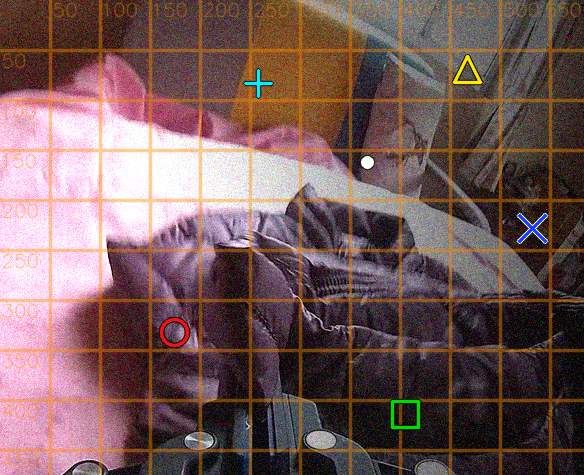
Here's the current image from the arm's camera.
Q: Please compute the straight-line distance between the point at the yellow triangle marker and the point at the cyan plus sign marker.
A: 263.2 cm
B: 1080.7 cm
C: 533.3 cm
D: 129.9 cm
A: D
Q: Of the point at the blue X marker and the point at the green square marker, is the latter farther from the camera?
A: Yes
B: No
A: B
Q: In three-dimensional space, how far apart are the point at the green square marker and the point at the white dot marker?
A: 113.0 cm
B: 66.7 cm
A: A
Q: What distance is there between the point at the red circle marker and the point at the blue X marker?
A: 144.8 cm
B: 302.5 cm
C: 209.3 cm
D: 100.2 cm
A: C
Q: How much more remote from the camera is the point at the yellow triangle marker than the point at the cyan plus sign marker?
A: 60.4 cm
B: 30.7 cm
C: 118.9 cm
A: A
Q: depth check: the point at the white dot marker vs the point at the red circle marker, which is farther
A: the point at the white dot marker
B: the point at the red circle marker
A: A
